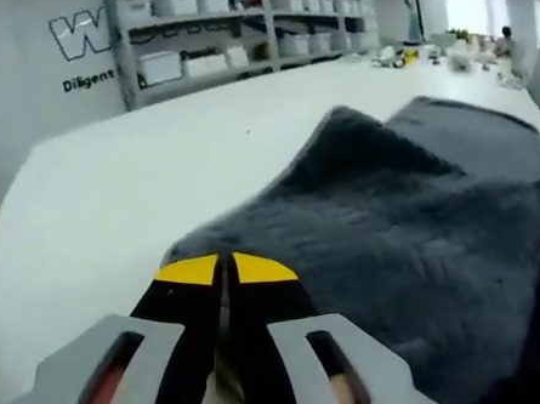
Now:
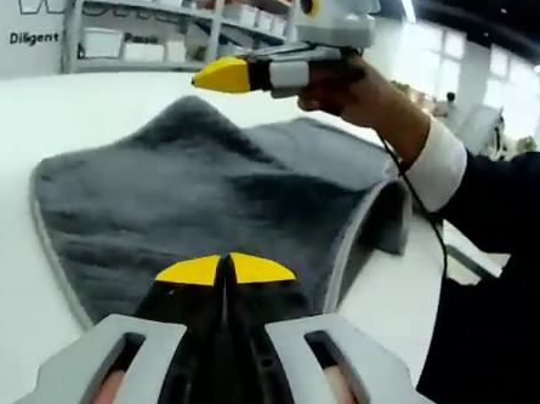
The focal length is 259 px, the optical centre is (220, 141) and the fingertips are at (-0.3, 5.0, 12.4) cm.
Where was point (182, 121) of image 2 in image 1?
[346, 147]
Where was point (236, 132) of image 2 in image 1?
[406, 144]
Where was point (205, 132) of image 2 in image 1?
[376, 154]
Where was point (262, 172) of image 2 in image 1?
[456, 190]
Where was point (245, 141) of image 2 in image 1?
[420, 152]
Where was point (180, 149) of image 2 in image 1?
[348, 184]
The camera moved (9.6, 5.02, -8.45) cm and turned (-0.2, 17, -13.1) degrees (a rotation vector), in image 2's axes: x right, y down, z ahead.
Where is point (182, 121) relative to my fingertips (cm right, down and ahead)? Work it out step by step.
In image 1: (346, 147)
Lens distortion: too large to triangulate
Depth by eye ≈ 34.5 cm
Right of the camera = (x - centre x) · depth / focal length = (182 - 220) · 34.5 / 259 = -5.1 cm
Down from the camera = (y - centre y) · depth / focal length = (121 - 141) · 34.5 / 259 = -2.7 cm
From the fingertips = (right, down, depth) - fingertips = (-5.1, -2.7, 34.5) - (-0.3, 5.0, 12.4) = (-4.8, -7.7, 22.1) cm
Would closing now pinch that exact spot? no
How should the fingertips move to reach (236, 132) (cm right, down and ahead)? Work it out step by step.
In image 1: (406, 144)
Lens distortion: too large to triangulate
Depth by eye ≈ 34.1 cm
Right of the camera = (x - centre x) · depth / focal length = (236 - 220) · 34.1 / 259 = 2.1 cm
Down from the camera = (y - centre y) · depth / focal length = (132 - 141) · 34.1 / 259 = -1.2 cm
From the fingertips = (right, down, depth) - fingertips = (2.1, -1.2, 34.1) - (-0.3, 5.0, 12.4) = (2.4, -6.2, 21.7) cm
Would closing now pinch that exact spot? no
